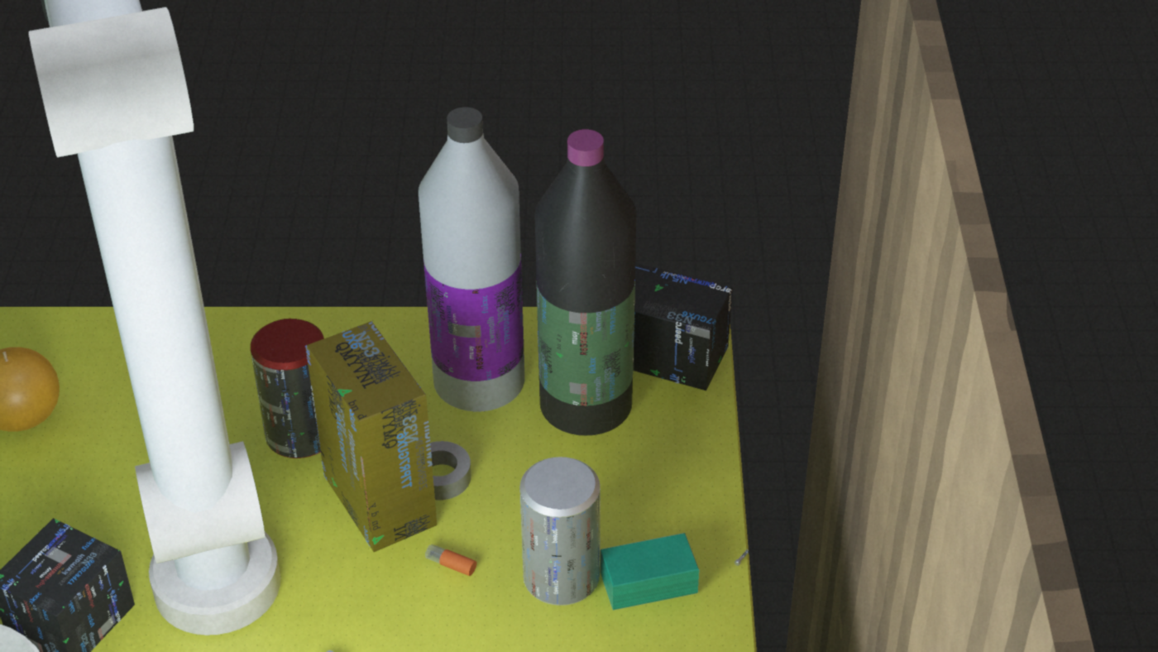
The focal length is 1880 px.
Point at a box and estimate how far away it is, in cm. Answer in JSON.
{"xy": [649, 571], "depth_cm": 159.1}
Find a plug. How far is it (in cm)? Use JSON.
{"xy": [451, 559], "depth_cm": 162.7}
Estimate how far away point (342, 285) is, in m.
3.042
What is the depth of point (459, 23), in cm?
359.2
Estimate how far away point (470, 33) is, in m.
3.567
